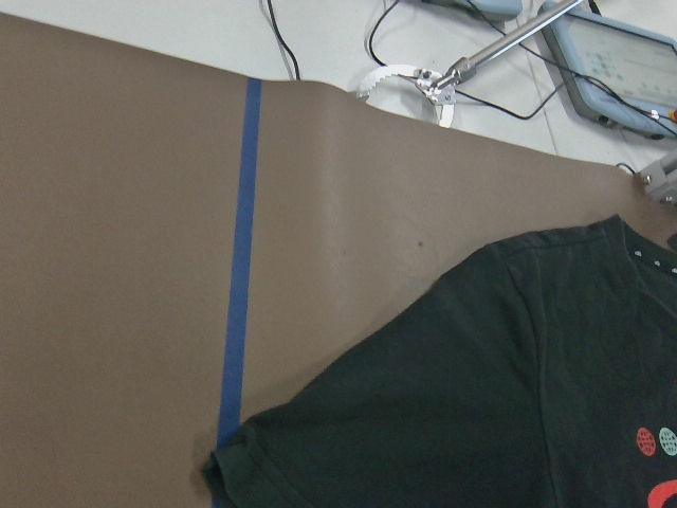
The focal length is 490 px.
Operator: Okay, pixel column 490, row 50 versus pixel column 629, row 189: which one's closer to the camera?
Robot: Pixel column 629, row 189 is nearer.
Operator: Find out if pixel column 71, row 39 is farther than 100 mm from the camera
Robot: yes
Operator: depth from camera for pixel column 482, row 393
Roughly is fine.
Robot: About 295 mm from the camera.
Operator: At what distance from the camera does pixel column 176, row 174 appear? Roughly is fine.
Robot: Pixel column 176, row 174 sits about 289 mm away.
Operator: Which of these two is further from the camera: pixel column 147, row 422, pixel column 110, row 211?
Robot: pixel column 110, row 211
